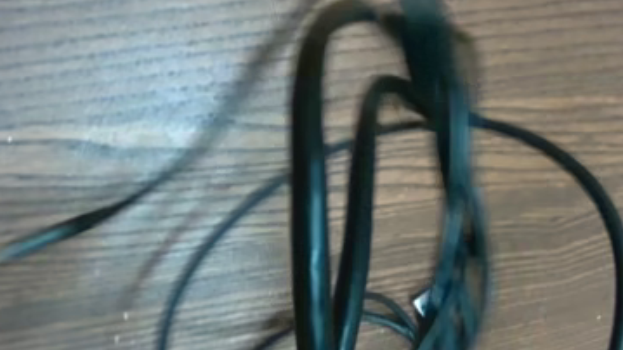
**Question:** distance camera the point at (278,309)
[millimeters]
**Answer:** 272 millimetres

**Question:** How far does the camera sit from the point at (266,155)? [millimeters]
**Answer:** 276 millimetres

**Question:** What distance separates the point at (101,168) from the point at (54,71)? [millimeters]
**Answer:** 45 millimetres

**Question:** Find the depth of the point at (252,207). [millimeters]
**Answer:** 271 millimetres

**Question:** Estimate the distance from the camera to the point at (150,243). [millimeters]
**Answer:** 253 millimetres

